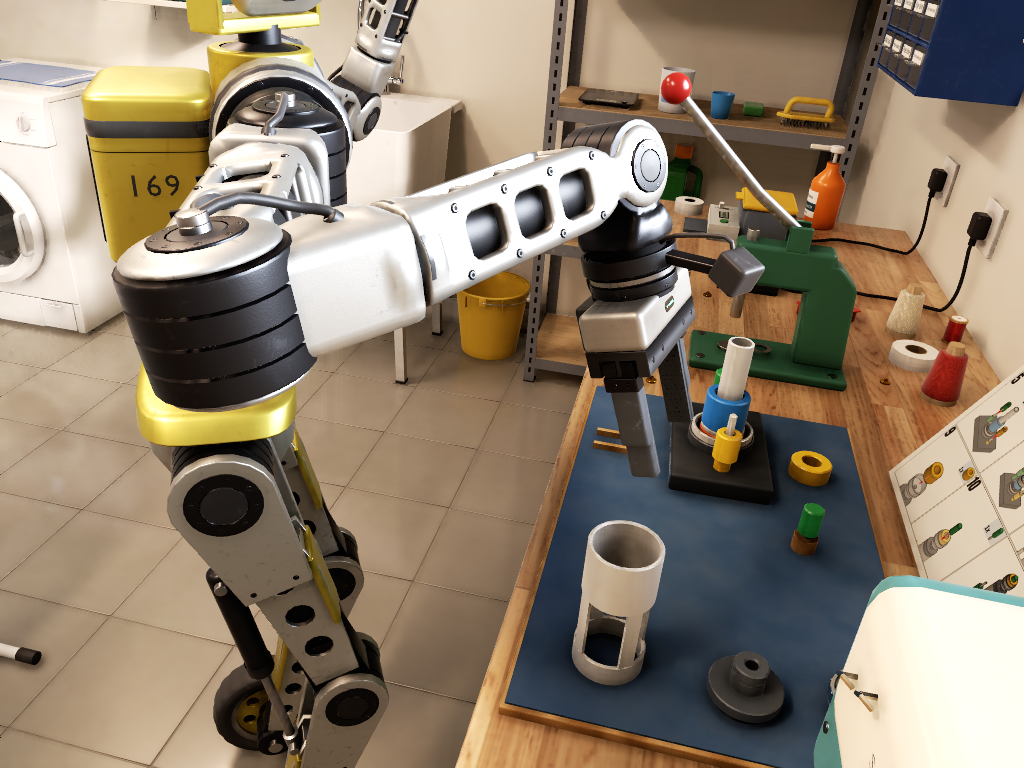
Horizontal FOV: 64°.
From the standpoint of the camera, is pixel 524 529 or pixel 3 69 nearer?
pixel 524 529

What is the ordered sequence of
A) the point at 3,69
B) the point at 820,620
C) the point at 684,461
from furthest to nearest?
1. the point at 3,69
2. the point at 684,461
3. the point at 820,620

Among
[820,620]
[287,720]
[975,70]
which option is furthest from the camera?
[975,70]

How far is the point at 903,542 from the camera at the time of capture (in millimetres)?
859

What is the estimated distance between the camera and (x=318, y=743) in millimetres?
1107

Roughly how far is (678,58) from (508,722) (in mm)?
2492

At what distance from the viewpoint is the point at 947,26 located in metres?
1.30

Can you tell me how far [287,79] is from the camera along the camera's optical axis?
0.71 m

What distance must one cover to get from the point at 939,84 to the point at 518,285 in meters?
1.87

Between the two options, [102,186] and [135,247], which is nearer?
[135,247]

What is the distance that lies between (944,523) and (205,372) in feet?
2.44

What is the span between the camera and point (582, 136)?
1.817 ft

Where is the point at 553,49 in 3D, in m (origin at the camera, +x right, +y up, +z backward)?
(0.120, 0.970, -2.361)

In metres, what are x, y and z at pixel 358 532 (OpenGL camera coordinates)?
(-0.400, -0.387, -2.124)

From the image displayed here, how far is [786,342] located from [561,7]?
1463 mm

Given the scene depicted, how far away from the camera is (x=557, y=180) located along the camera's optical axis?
495 millimetres

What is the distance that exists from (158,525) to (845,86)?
241.9cm

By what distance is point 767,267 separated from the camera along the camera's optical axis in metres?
1.12

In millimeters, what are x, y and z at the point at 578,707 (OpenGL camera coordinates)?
(52, -251, -633)

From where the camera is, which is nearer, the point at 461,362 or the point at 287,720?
the point at 287,720

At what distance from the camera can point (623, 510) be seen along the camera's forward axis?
33.65 inches

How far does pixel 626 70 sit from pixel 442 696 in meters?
2.05

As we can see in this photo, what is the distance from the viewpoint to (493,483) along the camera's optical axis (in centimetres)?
235.1
